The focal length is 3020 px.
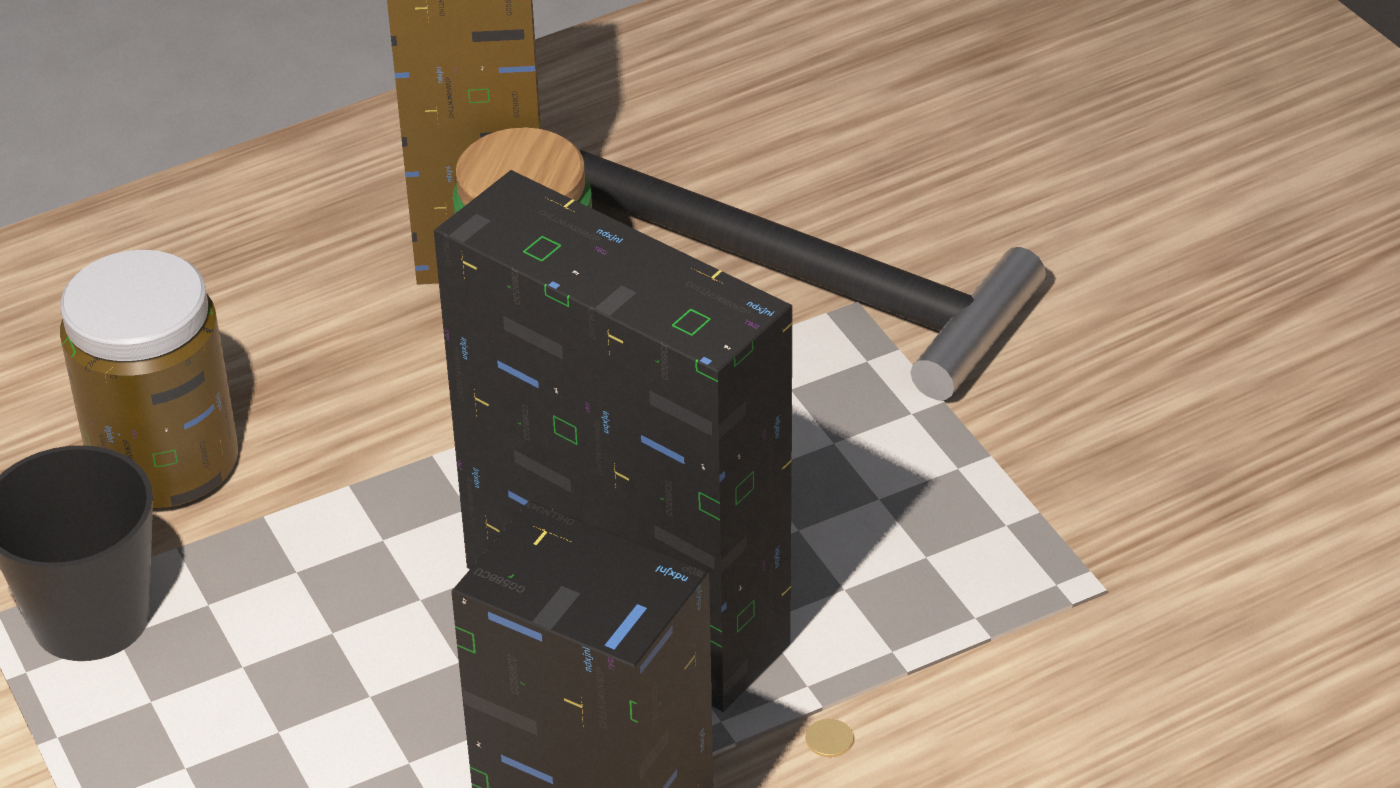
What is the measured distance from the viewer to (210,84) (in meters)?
3.146

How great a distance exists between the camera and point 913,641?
4.960 ft

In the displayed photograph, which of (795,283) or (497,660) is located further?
(795,283)

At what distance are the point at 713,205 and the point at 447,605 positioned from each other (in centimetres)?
31.9

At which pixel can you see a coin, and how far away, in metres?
[829, 737], 1.467 metres

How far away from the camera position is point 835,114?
6.017 feet

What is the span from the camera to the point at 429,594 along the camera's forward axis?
1.541 m

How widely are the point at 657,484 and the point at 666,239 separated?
371mm

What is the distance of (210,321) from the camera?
1.547 metres

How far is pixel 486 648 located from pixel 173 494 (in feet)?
1.039

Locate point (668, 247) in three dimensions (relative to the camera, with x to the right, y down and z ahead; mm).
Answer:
(-14, -67, 1387)

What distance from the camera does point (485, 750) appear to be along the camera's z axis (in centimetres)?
138.0

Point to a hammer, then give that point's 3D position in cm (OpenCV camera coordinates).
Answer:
(840,270), at (7.9, -6.9, 168.9)

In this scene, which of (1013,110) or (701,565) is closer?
(701,565)

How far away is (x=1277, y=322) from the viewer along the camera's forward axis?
1.688 m

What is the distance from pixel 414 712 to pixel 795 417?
28.3cm

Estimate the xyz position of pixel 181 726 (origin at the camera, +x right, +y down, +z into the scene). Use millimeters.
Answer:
(-254, 163, 1478)

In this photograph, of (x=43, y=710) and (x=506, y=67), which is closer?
(x=43, y=710)

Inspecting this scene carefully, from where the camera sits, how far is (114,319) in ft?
4.994
